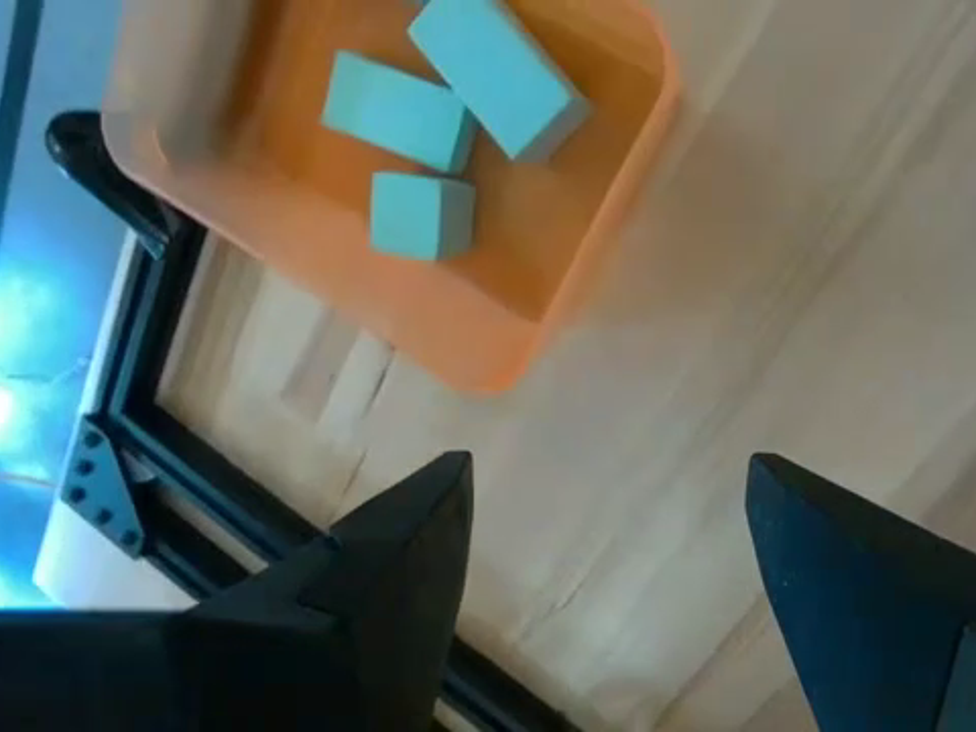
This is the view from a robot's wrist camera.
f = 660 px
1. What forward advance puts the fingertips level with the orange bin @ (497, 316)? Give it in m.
Approx. 0.170 metres.
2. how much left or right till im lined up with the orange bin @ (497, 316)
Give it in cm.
I'd say 3.8 centimetres left.
